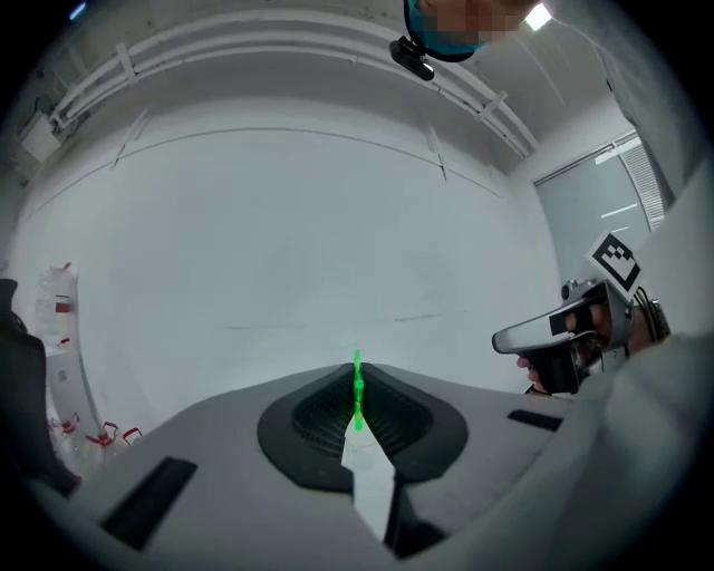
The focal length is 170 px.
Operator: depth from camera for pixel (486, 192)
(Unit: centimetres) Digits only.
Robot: 123.7
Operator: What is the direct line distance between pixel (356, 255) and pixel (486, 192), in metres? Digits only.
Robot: 1.503
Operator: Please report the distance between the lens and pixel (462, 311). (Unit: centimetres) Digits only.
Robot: 93.3
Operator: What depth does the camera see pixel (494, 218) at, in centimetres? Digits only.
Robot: 120.6
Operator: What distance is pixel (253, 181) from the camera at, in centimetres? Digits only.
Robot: 66.1
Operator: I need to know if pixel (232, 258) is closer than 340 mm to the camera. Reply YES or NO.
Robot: NO
